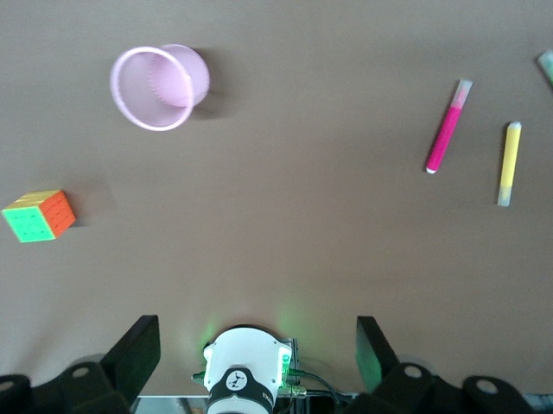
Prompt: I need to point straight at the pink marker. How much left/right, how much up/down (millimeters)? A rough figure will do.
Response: Right by 247mm, up by 157mm

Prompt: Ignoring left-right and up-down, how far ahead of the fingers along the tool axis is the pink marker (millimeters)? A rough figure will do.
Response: 312mm

